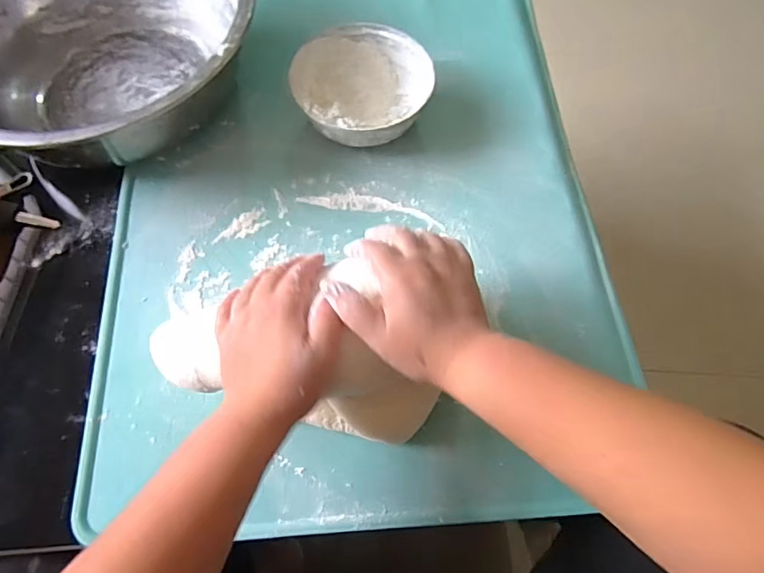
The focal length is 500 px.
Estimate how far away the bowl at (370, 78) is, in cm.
53.8
